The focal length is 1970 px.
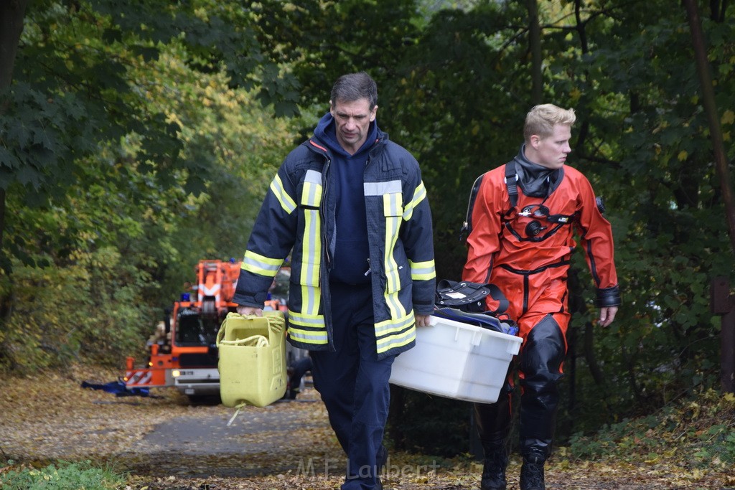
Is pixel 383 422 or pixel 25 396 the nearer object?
pixel 383 422

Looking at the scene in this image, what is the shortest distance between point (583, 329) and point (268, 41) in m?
6.49

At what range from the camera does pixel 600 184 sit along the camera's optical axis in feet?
63.1

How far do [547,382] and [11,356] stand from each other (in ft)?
117

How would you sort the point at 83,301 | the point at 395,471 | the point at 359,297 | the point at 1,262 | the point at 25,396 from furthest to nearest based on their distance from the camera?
the point at 83,301, the point at 25,396, the point at 1,262, the point at 395,471, the point at 359,297

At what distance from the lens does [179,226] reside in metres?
55.3

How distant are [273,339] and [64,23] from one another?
600 inches

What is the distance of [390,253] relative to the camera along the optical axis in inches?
356

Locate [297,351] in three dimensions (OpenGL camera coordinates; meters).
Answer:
(-1.71, -2.62, -48.16)

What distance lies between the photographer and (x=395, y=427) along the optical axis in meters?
25.7

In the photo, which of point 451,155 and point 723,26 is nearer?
point 723,26

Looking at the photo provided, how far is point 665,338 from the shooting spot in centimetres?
1708

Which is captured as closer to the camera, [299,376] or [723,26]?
[723,26]

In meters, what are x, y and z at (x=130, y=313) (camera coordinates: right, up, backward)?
(-6.68, -1.92, -55.41)

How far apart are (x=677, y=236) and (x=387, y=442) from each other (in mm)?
9320

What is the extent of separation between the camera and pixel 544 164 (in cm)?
1059

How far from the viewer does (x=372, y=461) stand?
9.19 m

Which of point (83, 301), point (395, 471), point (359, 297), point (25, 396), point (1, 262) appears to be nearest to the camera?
point (359, 297)

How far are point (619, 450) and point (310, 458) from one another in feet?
28.4

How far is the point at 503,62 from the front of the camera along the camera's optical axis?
23172mm

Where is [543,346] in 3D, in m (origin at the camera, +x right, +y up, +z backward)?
(0.91, -0.53, -10.16)

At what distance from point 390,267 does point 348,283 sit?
0.96 feet

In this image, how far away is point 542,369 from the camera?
33.1 ft
